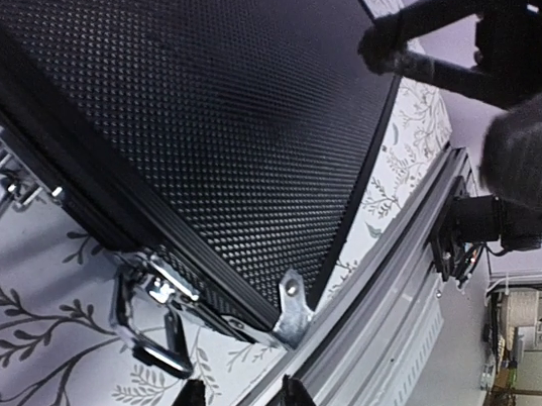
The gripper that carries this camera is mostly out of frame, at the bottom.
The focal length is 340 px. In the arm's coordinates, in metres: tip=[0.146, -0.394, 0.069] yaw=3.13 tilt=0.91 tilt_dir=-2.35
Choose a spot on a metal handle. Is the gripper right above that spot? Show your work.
Metal handle: pixel (173, 360)
Going straight down, the gripper lands at: (152, 354)
Gap right in the image: about -0.025 m, after correcting for the viewing angle (in raw pixels, the point is right of the landing spot)
Gap up in the image: about 0.016 m
Image right, in the arm's axes = (cos(yaw), sin(yaw)) = (cos(3.13), sin(3.13)) = (-1.000, 0.012)
Image up, in the arm's axes = (-sin(yaw), cos(yaw)) = (-0.012, -1.000)
Move = gap right * image right + gap up * image up = -0.025 * (-1.000, 0.012) + 0.016 * (-0.012, -1.000) = (0.025, -0.016) m
Target = tip + move = (0.146, -0.394) + (0.025, -0.016) = (0.171, -0.410) m
Length of the move = sqrt(0.025^2 + (-0.016)^2) = 0.030 m
Lined up (within 0.02 m)? 0.030 >= 0.02, so no
